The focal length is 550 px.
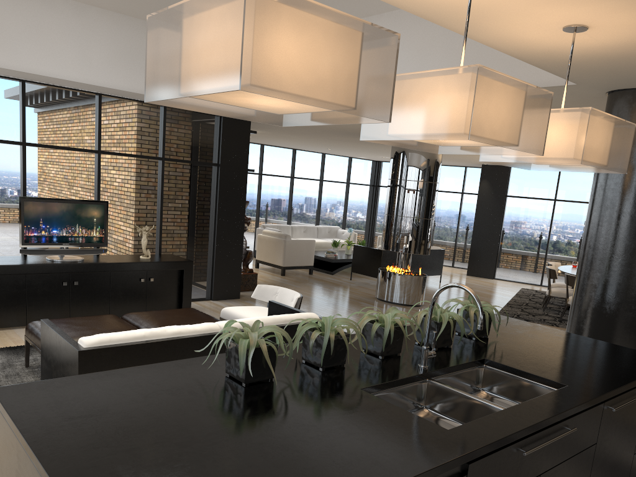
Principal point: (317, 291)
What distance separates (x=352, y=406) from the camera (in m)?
1.98

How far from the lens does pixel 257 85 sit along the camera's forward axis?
134 centimetres

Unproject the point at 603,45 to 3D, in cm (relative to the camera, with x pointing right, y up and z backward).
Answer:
(157, 135, -301)

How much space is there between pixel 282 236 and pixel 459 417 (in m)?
9.14

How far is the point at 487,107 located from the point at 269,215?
11.9m

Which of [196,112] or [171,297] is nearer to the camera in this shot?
[171,297]

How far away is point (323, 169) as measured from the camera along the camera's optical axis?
14498 mm

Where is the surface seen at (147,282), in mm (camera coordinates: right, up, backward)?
(-2166, 103, -6967)

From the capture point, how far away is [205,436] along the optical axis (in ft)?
5.40

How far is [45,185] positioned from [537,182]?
10.6 meters

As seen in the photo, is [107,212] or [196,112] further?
[196,112]

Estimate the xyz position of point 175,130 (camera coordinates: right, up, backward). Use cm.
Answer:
(-196, 221, -754)

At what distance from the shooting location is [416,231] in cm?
902

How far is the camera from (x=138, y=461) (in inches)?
57.9

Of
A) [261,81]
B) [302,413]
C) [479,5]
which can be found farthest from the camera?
[479,5]

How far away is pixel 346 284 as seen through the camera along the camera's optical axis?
10.9m

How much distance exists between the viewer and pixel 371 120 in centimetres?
172

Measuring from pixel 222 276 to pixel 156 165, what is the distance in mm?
1904

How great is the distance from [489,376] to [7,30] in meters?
5.73

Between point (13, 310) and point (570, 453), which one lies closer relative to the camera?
point (570, 453)

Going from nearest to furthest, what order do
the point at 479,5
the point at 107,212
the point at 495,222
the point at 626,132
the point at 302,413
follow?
the point at 302,413 → the point at 479,5 → the point at 626,132 → the point at 107,212 → the point at 495,222

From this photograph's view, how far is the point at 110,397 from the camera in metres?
1.87

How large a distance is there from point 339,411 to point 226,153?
671 centimetres
